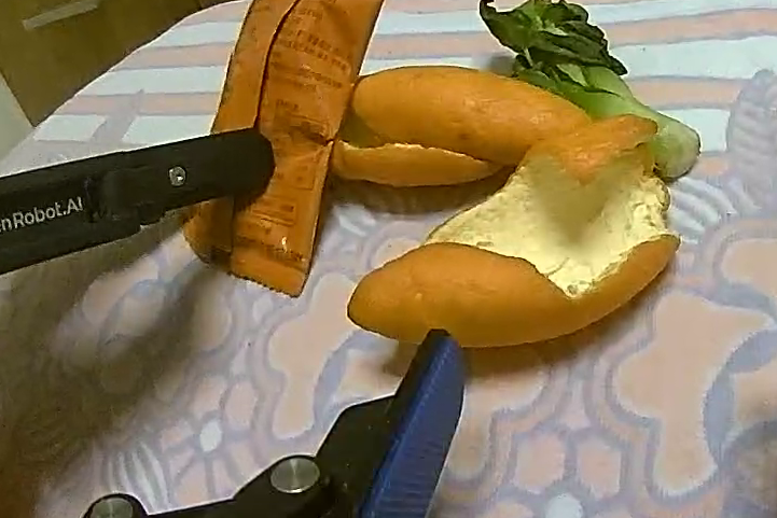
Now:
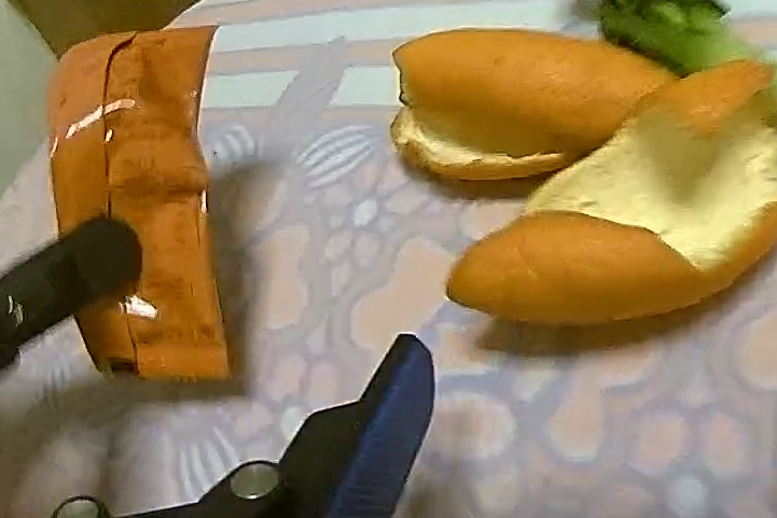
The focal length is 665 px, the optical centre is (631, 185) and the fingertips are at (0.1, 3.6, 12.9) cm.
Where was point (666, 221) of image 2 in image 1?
[554, 260]
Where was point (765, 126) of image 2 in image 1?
[649, 176]
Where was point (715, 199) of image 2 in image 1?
[598, 241]
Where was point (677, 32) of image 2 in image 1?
[578, 90]
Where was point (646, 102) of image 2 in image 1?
[536, 151]
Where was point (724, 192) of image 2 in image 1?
[608, 235]
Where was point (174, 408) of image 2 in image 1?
[104, 425]
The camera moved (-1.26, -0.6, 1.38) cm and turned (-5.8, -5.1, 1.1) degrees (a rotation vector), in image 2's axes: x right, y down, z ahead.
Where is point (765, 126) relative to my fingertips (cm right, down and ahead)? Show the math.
Match in image 1: (649, 176)
Lens distortion: small
Without the rotation = (649, 176) rotated by (5.8, 5.1, -1.1) degrees = (708, 107)
Disparity in x = 708 - 765 = -57 px
Pixels from centre = 708 - 631 = 77 px
Depth = (focal length * move right - pixels from centre * move ahead) / disparity = (665 * (-1.26) - 77 * 1.38) / (-57) = (-837.9 - 106.26) / (-57) = -944.16 / (-57) = 16.6 cm
Right of the camera = (x - centre x) * depth / focal length = (765 - 631) * 16.6 / 665 = 3.3 cm
Down from the camera = (y - centre y) * depth / focal length = (126 - 185) * 16.6 / 665 = -1.5 cm
From the fingertips = (right, down, depth) - fingertips = (3.3, -1.5, 16.6) - (0.1, 3.6, 12.9) = (3.2, -5.1, 3.7) cm
Between the fingers? no
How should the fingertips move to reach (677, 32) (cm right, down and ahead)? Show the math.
Match in image 1: (578, 90)
Lens distortion: small
Without the rotation = (578, 90) rotated by (5.8, 5.1, -1.1) degrees = (634, 21)
Disparity in x = 634 - 677 = -43 px
Pixels from centre = 634 - 631 = 3 px
Depth = (focal length * move right - pixels from centre * move ahead) / disparity = (665 * (-1.26) - 3 * 1.38) / (-43) = (-837.9 - 4.14) / (-43) = -842.04 / (-43) = 19.6 cm
Right of the camera = (x - centre x) * depth / focal length = (677 - 631) * 19.6 / 665 = 1.4 cm
Down from the camera = (y - centre y) * depth / focal length = (32 - 185) * 19.6 / 665 = -4.5 cm
From the fingertips = (right, down, depth) - fingertips = (1.4, -4.5, 19.6) - (0.1, 3.6, 12.9) = (1.3, -8.1, 6.7) cm
Between the fingers? no
